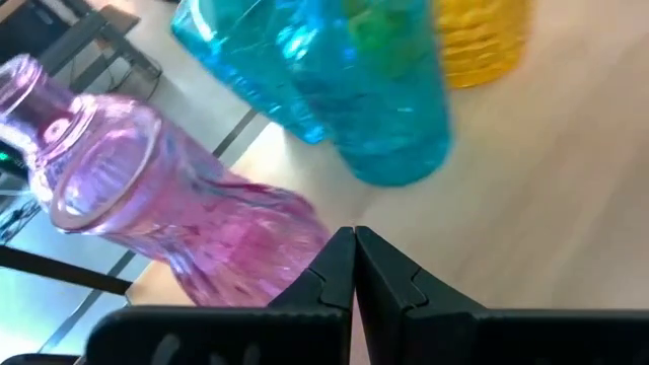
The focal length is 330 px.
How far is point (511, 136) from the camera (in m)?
0.16
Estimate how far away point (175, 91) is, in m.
2.31
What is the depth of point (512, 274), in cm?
13.4
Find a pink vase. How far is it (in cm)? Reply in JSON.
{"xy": [132, 186], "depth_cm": 11.3}
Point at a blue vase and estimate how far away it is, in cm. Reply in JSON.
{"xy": [357, 46], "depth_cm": 11.4}
